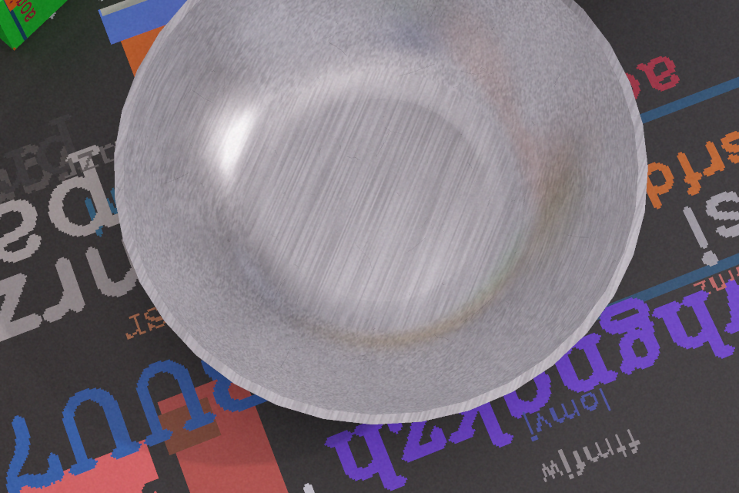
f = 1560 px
> How far from the camera would you say the bowl at 380,195 is? Answer in a sentence.
The depth is 53.8 cm.
> Guess how far the point at 641,353 is from the lens. Answer in a sentence.
The camera is 52.5 cm from the point at 641,353.
> From the camera, how far is the point at 216,63? Tell me briefly.
53.3 cm.
> Estimate the real-world distance between the bowl at 380,195 and the point at 145,406. Answer in a sentence.
I'd say 10.7 cm.
